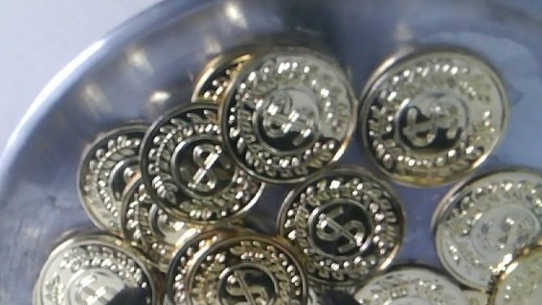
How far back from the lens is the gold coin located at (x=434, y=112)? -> 11.1 centimeters.
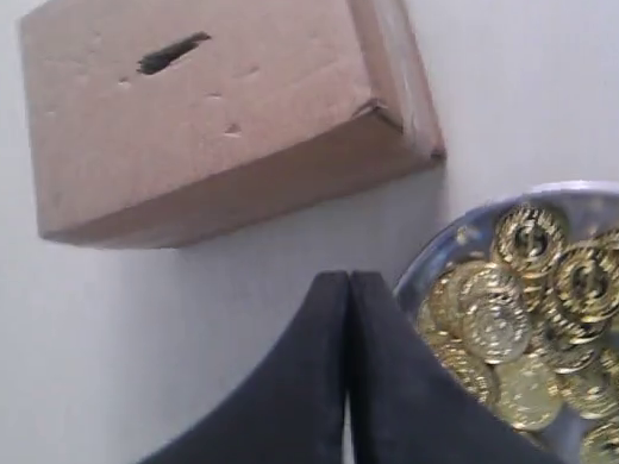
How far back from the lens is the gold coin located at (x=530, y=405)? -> 27.7 centimeters.
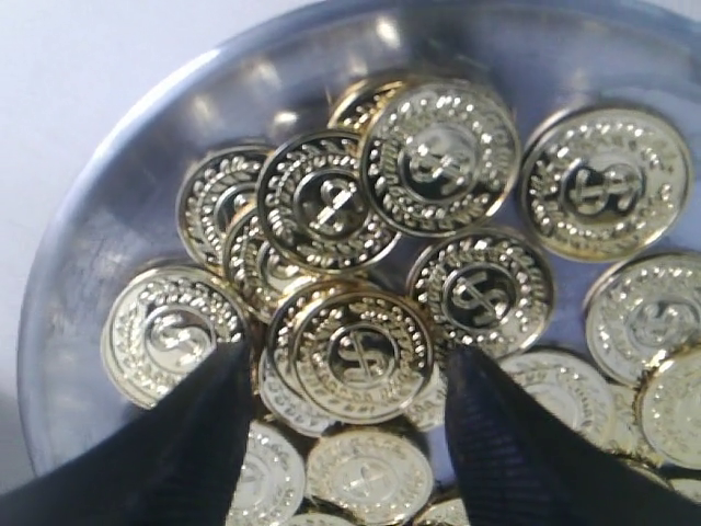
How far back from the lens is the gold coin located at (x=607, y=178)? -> 11.0 centimeters.
